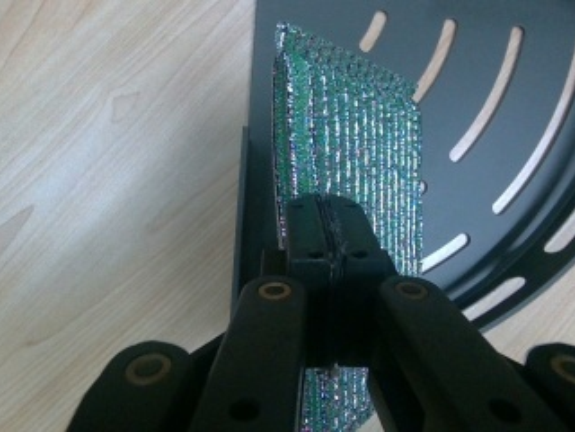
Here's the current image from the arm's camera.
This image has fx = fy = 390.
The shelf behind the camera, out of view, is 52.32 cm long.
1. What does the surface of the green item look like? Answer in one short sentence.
It is glittery with raised parallel ridges.
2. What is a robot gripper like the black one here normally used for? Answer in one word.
Grasping
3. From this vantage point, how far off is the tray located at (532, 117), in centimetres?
22.8 centimetres
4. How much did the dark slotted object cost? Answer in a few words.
Can't tell from the photo.
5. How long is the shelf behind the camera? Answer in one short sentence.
The shelf is 52.32 cm long.
